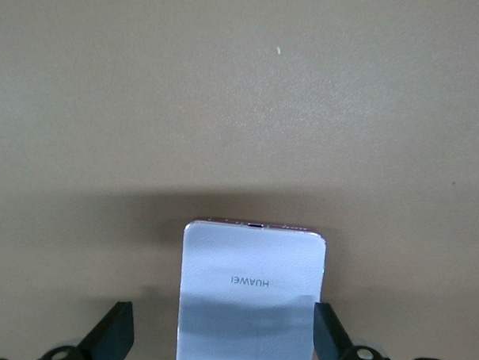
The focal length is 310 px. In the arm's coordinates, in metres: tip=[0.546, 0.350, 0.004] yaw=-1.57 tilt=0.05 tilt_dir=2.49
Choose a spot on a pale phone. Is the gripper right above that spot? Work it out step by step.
Pale phone: at (252, 275)
Going straight down, the gripper lands at: (223, 309)
Offset right in the image ≈ 0.015 m
Offset up in the image ≈ 0.020 m
Image right, in the arm's axes = (cos(yaw), sin(yaw)) = (cos(-1.57), sin(-1.57)) = (0.001, -1.000)
Image up, in the arm's axes = (-sin(yaw), cos(yaw)) = (1.000, 0.001)
Move = offset right * image right + offset up * image up = 0.015 * (0.001, -1.000) + 0.020 * (1.000, 0.001) = (0.020, -0.015) m
Goal = tip + move = (0.546, 0.350) + (0.020, -0.015) = (0.566, 0.335) m
Distance to move = sqrt(0.020^2 + (-0.015)^2) = 0.025 m
Lined up (within 0.02 m)? 0.025 >= 0.02, so no
